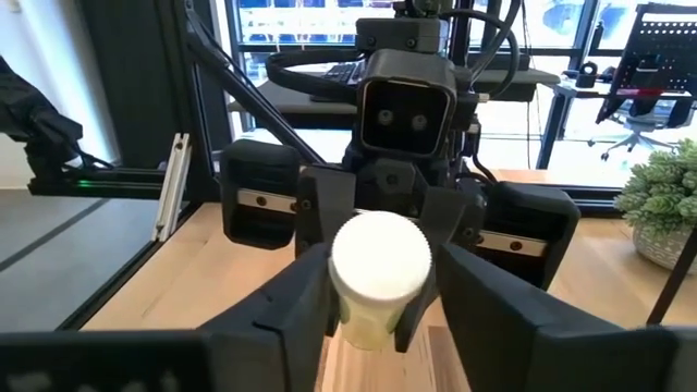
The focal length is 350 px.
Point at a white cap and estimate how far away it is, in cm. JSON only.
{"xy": [381, 250], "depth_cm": 9.1}
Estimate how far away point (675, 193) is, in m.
0.357
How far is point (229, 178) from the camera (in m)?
0.197
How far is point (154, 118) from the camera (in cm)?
241.2
